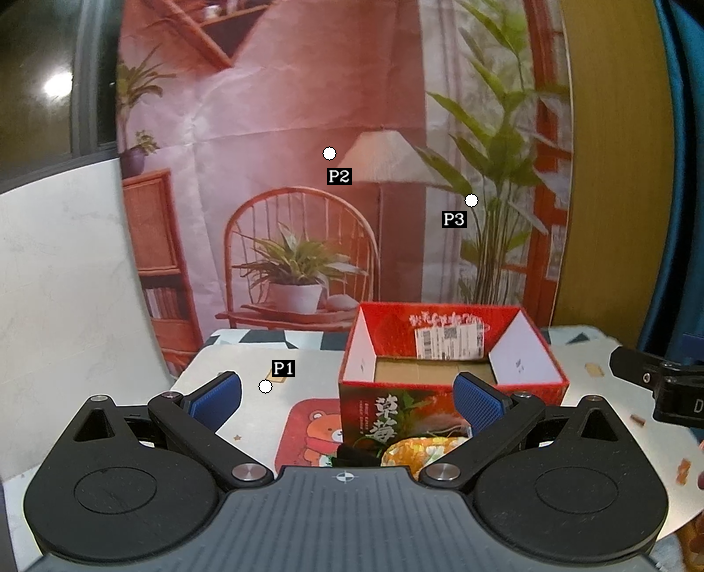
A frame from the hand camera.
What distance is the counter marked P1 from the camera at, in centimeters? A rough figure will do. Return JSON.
{"answer_cm": 57}
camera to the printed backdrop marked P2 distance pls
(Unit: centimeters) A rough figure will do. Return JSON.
{"answer_cm": 70}
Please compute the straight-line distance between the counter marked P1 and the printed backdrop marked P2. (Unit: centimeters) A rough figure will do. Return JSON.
{"answer_cm": 52}
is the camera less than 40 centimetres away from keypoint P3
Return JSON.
{"answer": false}
